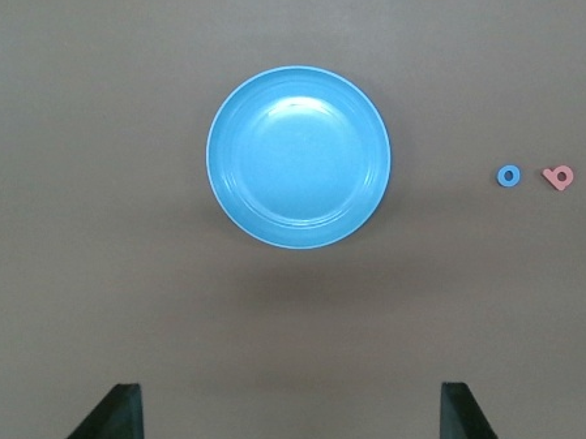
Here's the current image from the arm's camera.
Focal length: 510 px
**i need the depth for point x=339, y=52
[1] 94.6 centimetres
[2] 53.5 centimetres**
2

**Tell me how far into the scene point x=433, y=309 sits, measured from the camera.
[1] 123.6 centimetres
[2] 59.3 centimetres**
2

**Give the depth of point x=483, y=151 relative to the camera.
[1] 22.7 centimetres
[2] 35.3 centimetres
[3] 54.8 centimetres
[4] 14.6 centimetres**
3

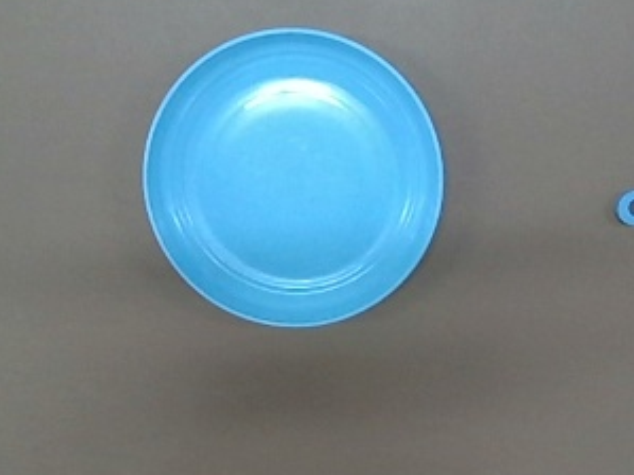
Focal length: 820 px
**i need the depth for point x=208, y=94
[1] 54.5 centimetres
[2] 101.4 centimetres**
1

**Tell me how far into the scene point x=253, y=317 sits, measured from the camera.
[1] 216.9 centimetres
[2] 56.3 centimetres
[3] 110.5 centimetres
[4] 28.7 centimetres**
2

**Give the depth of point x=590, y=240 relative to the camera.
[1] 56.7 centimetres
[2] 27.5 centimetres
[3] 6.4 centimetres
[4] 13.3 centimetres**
1

